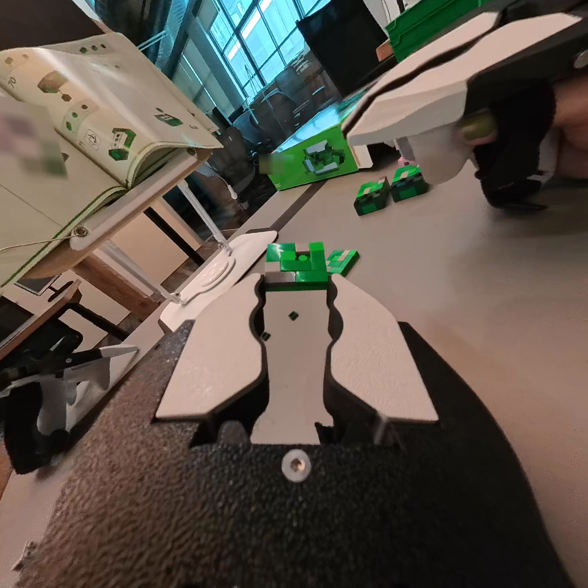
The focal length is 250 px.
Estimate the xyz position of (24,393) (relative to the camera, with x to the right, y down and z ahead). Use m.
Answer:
(-0.324, 0.120, 0.296)

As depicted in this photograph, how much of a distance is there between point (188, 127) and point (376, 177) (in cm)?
28.3

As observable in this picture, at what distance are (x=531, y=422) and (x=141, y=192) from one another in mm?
406

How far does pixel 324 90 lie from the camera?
3401mm

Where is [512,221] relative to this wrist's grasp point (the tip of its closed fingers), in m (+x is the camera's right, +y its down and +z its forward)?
(0.157, -0.043, 0.034)

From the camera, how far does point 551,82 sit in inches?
4.31

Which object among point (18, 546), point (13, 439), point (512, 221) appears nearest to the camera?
point (512, 221)

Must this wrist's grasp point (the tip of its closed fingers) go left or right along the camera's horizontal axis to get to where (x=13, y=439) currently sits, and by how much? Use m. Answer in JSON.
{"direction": "left", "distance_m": 0.315}

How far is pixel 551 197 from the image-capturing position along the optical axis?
0.571 feet

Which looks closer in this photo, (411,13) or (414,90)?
(414,90)

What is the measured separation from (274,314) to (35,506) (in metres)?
0.33

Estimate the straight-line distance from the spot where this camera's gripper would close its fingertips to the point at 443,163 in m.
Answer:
0.11

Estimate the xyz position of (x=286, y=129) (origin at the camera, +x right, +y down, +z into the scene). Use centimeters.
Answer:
(-10.4, -220.4, 329.7)

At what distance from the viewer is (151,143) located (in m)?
0.29

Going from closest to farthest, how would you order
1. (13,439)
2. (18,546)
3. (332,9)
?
1. (18,546)
2. (13,439)
3. (332,9)

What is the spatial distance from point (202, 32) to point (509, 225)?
7.24m

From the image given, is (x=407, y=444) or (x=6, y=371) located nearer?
(x=407, y=444)

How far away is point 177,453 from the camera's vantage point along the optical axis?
0.179 ft

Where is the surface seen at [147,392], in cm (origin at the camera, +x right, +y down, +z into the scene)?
(-4.0, 2.7, 6.7)

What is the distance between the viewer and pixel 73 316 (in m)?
2.99

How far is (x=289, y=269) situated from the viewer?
0.418 feet

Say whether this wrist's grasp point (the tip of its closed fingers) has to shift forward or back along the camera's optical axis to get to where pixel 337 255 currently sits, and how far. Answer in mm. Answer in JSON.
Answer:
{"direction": "forward", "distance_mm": 117}

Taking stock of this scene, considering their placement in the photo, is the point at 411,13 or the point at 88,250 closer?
the point at 88,250

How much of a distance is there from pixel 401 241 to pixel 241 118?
13.354ft

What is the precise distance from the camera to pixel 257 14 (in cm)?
421.3

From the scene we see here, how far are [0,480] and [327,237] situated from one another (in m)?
0.54

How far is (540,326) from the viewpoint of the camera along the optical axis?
0.413ft
